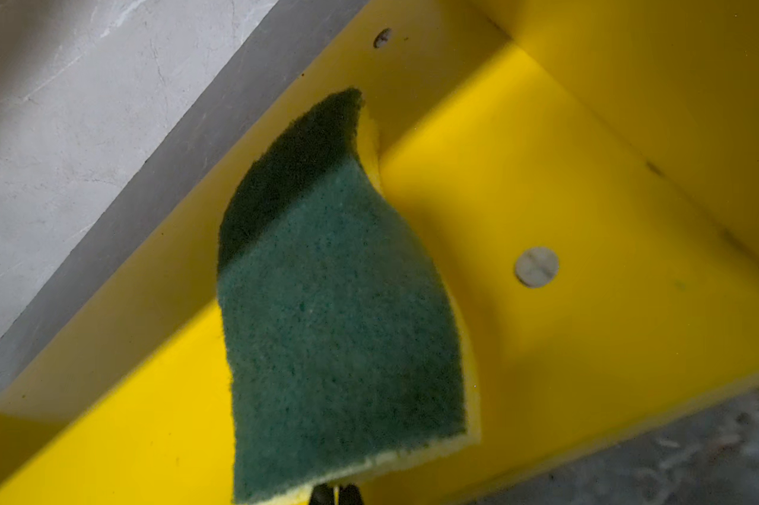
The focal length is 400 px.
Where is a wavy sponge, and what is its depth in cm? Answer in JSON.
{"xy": [335, 313], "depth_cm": 10.1}
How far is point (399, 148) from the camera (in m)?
0.14
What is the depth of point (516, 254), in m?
0.10
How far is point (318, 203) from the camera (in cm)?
11.9
